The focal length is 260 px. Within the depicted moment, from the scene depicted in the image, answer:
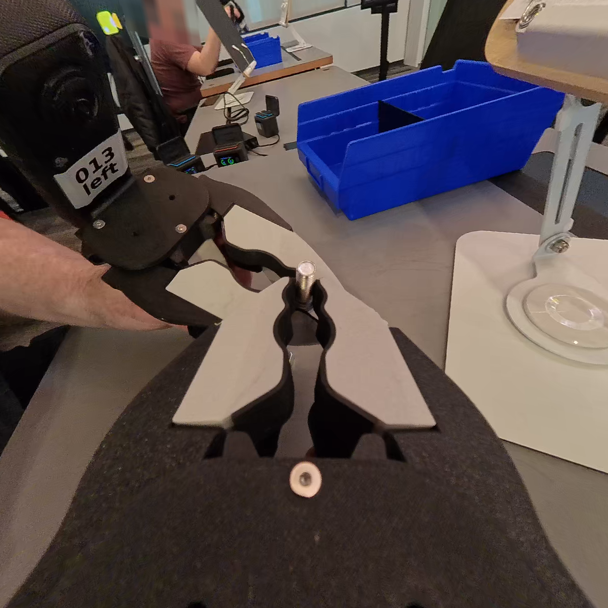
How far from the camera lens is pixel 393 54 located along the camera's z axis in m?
4.021

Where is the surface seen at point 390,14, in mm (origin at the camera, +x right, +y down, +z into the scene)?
(1249, -4162, 3666)

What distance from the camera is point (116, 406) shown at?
0.745 feet

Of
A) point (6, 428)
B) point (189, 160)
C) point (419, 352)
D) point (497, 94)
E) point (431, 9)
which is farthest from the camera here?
point (431, 9)

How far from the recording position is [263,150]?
0.730m

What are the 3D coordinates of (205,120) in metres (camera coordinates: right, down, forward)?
(-0.421, -0.786, 1.091)

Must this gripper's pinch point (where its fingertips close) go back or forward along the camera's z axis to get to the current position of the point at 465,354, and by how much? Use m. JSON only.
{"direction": "forward", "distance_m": 0.061}

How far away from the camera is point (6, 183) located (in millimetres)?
2419

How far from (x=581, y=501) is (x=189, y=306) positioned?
24.1cm

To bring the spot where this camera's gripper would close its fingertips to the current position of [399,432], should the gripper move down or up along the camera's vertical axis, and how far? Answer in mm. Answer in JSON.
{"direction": "down", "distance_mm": 42}

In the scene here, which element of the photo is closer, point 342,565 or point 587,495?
point 342,565

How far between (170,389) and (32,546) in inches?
8.80

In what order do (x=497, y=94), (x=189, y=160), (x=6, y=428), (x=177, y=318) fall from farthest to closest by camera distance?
(x=189, y=160)
(x=497, y=94)
(x=6, y=428)
(x=177, y=318)

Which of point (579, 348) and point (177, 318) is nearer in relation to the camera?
point (177, 318)

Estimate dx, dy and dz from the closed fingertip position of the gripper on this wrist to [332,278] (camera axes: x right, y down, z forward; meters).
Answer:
(0.016, -0.004, 0.007)

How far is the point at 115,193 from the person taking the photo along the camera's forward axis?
0.487ft

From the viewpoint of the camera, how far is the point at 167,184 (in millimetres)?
155

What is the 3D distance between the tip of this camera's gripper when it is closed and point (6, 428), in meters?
0.329

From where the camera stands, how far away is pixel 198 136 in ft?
3.110

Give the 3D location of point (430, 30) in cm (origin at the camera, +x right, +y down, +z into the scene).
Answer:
(182.6, -396.2, 369.2)

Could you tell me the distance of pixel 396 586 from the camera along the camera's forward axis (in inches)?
1.48

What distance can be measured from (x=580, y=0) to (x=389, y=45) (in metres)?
5.491

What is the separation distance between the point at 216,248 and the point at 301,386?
12.7cm

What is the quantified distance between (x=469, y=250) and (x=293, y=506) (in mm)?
308

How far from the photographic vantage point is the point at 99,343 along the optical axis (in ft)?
0.919

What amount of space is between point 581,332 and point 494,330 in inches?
2.12

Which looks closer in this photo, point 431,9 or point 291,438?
point 291,438
